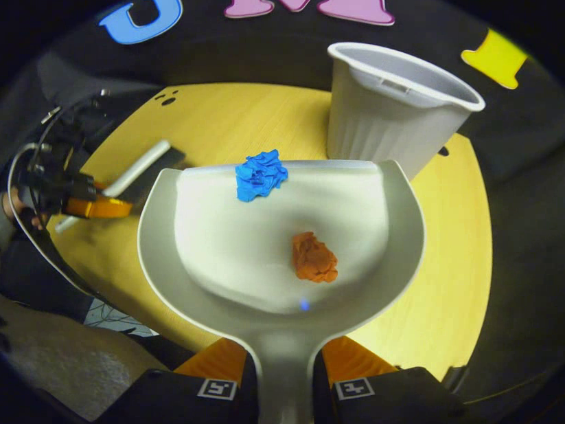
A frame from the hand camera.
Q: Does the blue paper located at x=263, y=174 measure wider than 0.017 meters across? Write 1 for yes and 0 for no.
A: 1
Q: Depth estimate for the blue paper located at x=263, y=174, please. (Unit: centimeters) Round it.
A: 18 centimeters.
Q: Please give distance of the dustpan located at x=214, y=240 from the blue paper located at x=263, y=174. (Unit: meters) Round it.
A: 0.07 meters.
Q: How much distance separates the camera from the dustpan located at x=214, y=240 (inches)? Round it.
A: 7 inches.
